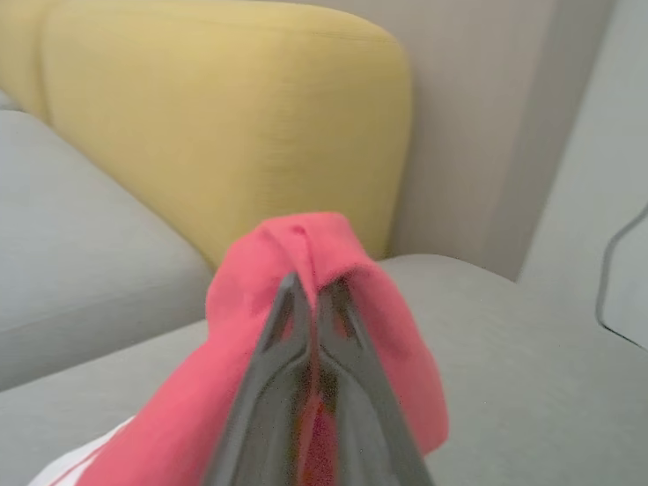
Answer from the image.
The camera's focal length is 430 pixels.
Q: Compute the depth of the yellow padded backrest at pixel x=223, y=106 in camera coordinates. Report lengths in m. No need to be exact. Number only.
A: 0.58
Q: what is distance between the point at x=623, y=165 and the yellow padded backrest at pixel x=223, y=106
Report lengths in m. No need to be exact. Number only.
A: 0.66
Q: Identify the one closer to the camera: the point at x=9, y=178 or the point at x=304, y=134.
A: point at x=304, y=134
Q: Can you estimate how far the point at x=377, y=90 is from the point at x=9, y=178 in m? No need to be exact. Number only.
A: 0.65
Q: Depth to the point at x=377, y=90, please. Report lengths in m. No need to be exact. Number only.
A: 0.61
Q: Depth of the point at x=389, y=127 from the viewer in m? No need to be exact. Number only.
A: 0.66
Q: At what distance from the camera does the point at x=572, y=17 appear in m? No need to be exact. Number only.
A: 0.60
